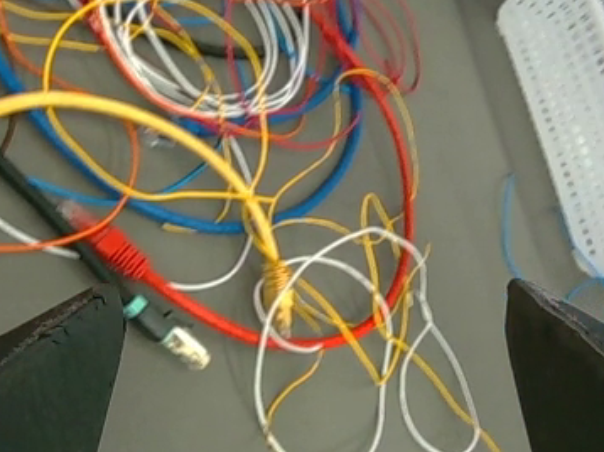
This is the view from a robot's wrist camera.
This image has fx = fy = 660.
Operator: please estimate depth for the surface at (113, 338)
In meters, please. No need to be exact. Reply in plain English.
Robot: The surface at (113, 338) sits 0.14 meters from the camera.
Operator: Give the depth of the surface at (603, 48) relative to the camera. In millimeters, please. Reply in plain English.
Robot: The camera is separated from the surface at (603, 48) by 529 millimeters.
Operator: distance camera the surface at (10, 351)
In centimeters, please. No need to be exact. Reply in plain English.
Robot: The z-distance from the camera to the surface at (10, 351) is 10 centimeters.
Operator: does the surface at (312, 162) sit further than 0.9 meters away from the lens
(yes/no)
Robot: no
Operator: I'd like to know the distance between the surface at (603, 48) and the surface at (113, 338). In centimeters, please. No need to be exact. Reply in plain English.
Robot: The estimated distance from the surface at (113, 338) to the surface at (603, 48) is 51 centimeters.
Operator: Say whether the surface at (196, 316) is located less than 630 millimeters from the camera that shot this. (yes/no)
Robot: yes
